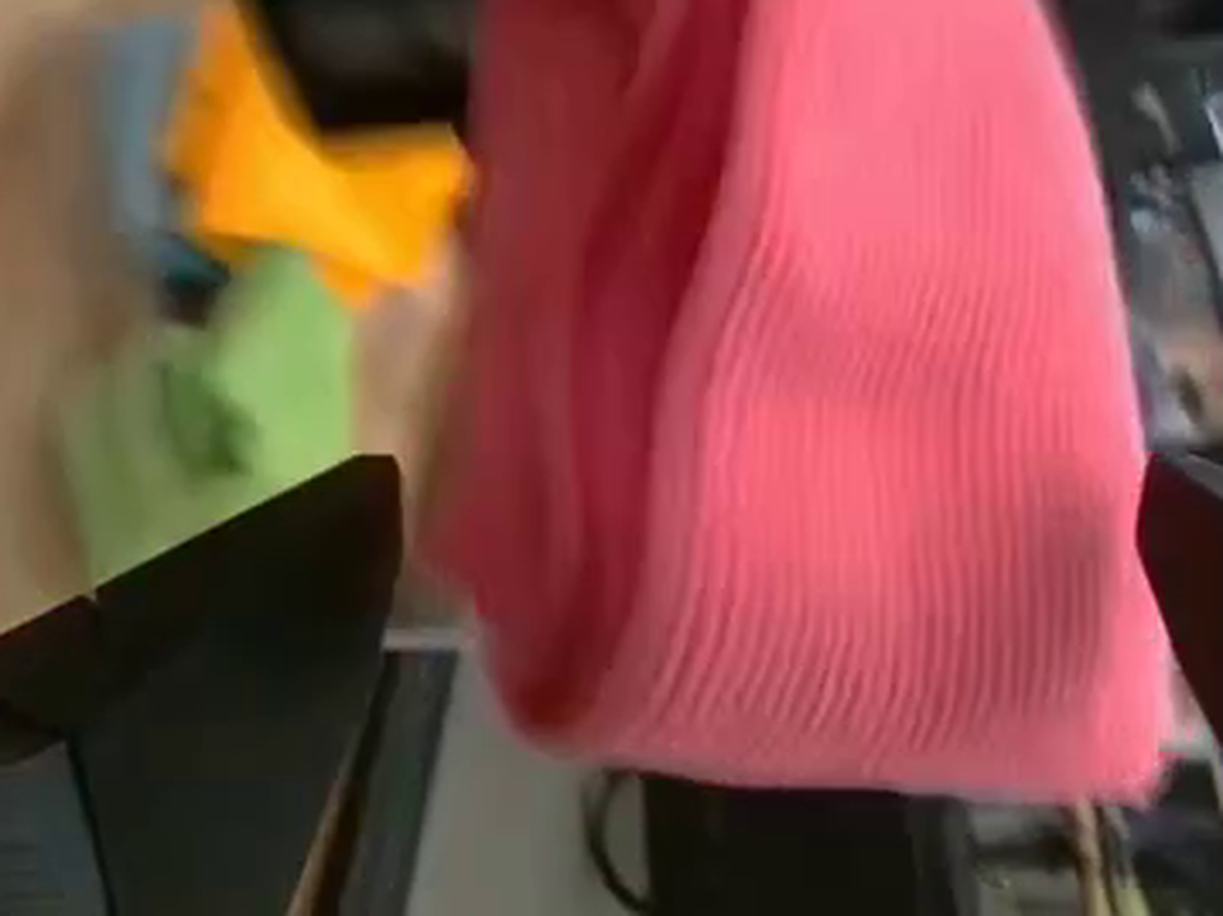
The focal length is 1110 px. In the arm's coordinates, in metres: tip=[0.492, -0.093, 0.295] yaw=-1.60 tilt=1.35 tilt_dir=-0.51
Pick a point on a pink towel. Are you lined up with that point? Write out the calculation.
Pink towel: pixel (777, 271)
Going straight down, the gripper lands at: (791, 493)
Gap right in the image ≈ -0.021 m
Gap up in the image ≈ 0.009 m
Image right, in the arm's axes = (cos(yaw), sin(yaw)) = (cos(-1.60), sin(-1.60)) = (-0.029, -1.000)
Image up, in the arm's axes = (-sin(yaw), cos(yaw)) = (1.000, -0.029)
Move = gap right × image right + gap up × image up = -0.021 × (-0.029, -1.000) + 0.009 × (1.000, -0.029) = (0.010, 0.021) m
Target = tip + move = (0.492, -0.093) + (0.010, 0.021) = (0.502, -0.072) m
Length of the move = √(0.010² + 0.021²) = 0.023 m
Lined up (within 0.02 m)? 0.023 ≥ 0.02, so no
